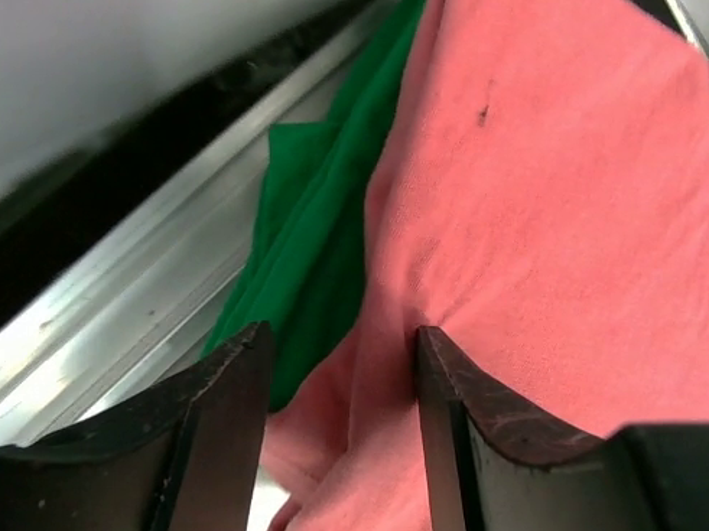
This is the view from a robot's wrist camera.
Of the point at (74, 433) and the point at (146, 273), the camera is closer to the point at (74, 433).
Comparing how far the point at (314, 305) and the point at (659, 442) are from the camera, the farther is the point at (314, 305).
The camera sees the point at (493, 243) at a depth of 0.158 meters.
